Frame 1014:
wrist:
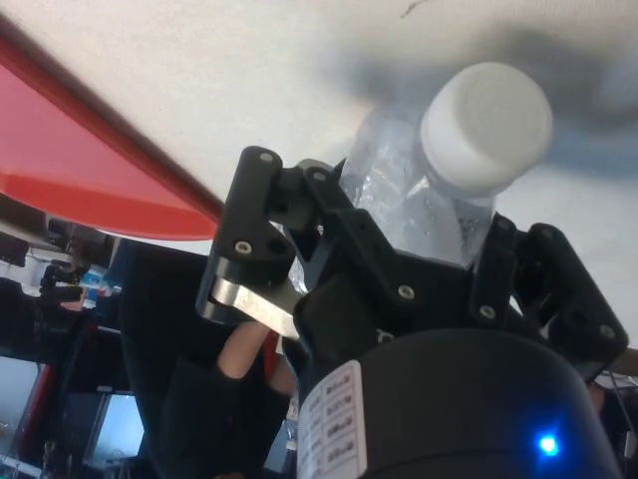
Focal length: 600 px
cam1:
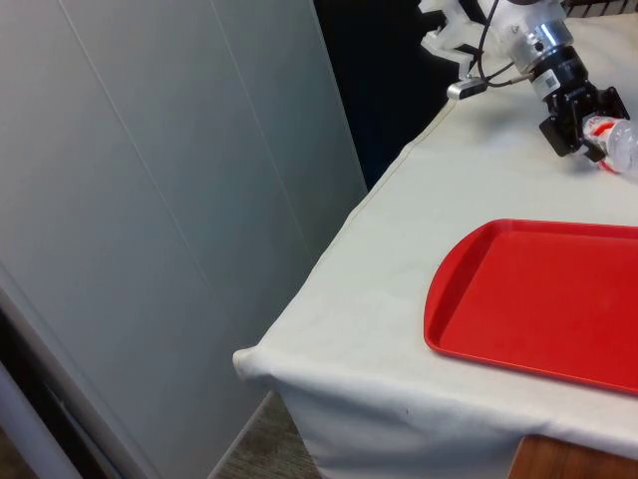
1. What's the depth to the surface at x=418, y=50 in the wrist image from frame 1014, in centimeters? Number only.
19.9
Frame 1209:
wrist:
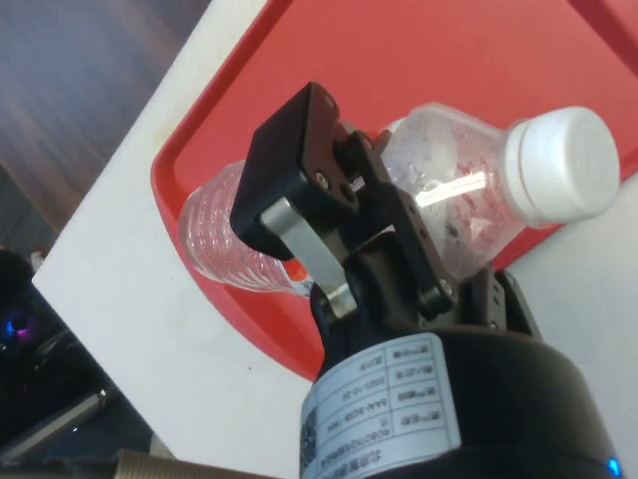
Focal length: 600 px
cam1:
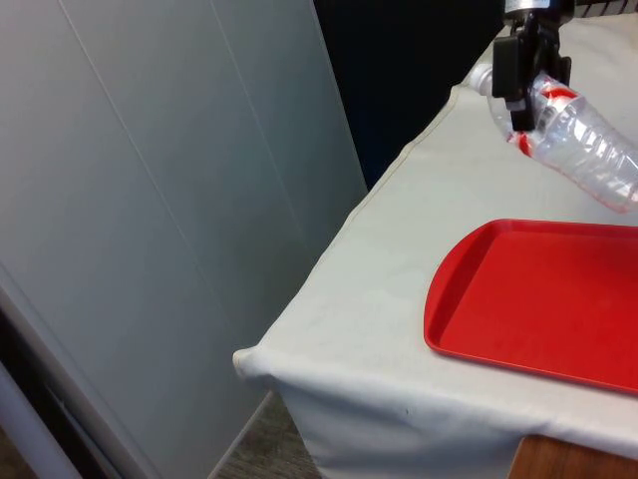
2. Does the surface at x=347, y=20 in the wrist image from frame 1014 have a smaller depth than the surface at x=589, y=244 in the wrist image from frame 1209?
Yes
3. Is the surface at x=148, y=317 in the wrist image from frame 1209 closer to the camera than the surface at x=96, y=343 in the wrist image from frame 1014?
Yes
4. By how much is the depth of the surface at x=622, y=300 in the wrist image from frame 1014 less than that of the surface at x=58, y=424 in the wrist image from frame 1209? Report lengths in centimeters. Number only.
101.9
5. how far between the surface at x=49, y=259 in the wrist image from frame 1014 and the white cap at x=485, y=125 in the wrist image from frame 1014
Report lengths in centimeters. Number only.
233.9
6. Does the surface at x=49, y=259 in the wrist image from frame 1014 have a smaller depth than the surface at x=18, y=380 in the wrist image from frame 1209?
No
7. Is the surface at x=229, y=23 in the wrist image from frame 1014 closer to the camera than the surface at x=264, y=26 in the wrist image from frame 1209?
Yes
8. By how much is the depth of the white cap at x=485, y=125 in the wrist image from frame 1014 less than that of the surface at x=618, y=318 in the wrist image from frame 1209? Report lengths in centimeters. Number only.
26.2
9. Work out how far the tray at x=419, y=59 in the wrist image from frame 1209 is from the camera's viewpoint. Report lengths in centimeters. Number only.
42.6
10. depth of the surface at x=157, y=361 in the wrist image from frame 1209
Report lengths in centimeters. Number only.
62.5
